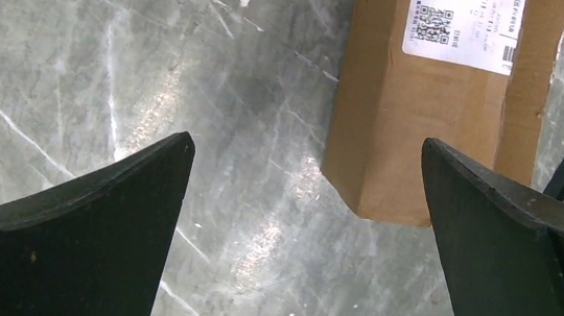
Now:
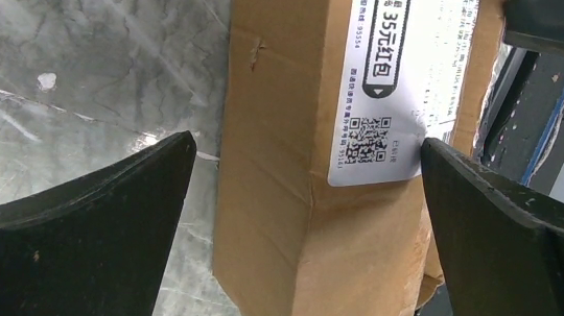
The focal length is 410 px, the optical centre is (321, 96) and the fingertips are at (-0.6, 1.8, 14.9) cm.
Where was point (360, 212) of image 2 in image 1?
[427, 81]
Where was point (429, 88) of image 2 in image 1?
out of view
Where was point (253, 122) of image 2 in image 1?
[362, 35]
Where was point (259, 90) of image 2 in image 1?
[368, 10]
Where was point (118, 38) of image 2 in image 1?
out of view
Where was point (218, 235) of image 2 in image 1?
[330, 137]
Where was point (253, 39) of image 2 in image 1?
out of view
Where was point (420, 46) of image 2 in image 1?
out of view
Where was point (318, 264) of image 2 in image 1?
[391, 114]
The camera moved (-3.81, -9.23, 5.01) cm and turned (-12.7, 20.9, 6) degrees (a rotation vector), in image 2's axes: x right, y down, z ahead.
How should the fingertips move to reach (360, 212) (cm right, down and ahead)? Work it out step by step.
Same point in image 1: (427, 81)
Lens distortion: small
With the camera's turn undone = (427, 81) rotated by (12.7, -20.9, -6) degrees = (269, -15)
Disparity in y = -15 − 212 = -227 px
Pixels from centre = -15 − 96 = -111 px
Depth = (focal length × move down − pixels from centre × move ahead) ÷ disparity = (410 × (-9.23) − (-111) × 5.01) ÷ (-227) = (-3784.3 − (-556.11)) ÷ (-227) = -3228.19 ÷ (-227) = 14.2 cm
Right of the camera = (x − centre x) × depth ÷ focal length = (360 − 321) × 14.2 ÷ 410 = 1.4 cm
Down from the camera = (y − centre y) × depth ÷ focal length = (212 − 96) × 14.2 ÷ 410 = 4.0 cm
From the fingertips = (right, down, depth) − fingertips = (1.4, 4.0, 14.2) − (-0.6, 1.8, 14.9) = (2.0, 2.2, -0.7) cm
Would closing now pinch that exact spot? yes
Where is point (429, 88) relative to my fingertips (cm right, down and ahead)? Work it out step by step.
Same point in image 1: out of view, so can't triangulate
Estimated depth ≈ 14.5 cm
Right of the camera = (x − centre x) × depth ÷ focal length = (429 − 321) × 14.5 ÷ 410 = 3.8 cm
Down from the camera = (y − centre y) × depth ÷ focal length = (88 − 96) × 14.5 ÷ 410 = -0.3 cm
From the fingertips = (right, down, depth) − fingertips = (3.8, -0.3, 14.5) − (-0.6, 1.8, 14.9) = (4.4, -2.1, -0.4) cm
Would closing now pinch that exact spot? maybe
